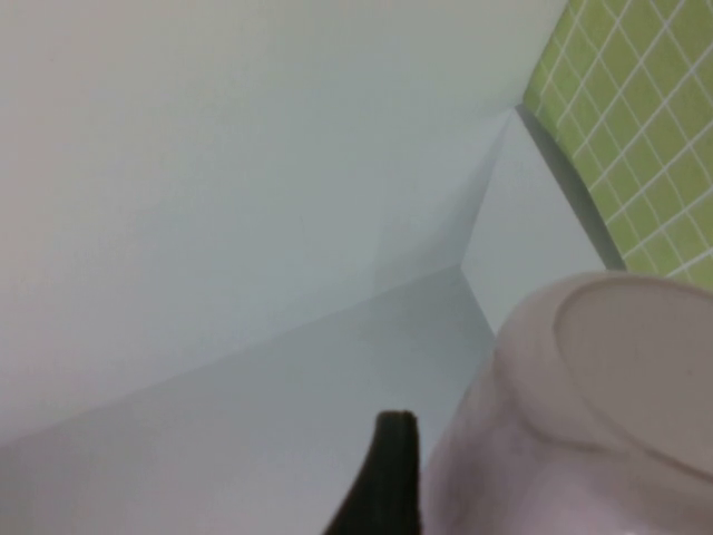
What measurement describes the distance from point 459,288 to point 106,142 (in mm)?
767

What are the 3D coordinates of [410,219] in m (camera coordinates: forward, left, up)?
(0.917, -0.085, 0.078)

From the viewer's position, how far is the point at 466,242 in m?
1.087

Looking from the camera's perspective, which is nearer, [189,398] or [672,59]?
[672,59]

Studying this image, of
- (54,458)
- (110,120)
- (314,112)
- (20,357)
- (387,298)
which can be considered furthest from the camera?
(387,298)

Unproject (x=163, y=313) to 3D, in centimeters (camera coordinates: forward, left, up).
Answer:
(82.8, 22.7, -4.6)

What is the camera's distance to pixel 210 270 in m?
0.785

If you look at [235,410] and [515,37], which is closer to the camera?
[515,37]

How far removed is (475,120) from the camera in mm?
751

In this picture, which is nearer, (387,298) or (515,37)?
(515,37)

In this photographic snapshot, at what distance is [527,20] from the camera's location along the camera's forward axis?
0.625 m

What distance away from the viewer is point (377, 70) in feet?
1.924

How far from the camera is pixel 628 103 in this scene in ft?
1.973

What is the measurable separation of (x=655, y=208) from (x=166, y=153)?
43.4 cm

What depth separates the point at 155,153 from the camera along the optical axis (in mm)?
552

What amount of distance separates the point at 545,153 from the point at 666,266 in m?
0.197

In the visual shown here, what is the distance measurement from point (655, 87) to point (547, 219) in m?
0.257

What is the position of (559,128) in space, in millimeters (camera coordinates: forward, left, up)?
(727, -227, 159)

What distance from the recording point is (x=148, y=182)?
1.915ft

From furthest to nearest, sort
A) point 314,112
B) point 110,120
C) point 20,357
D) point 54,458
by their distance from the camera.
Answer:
point 54,458 > point 20,357 > point 314,112 > point 110,120

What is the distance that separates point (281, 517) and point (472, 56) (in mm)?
698

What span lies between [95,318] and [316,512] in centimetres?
45.5

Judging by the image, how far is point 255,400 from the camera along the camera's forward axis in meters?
1.043
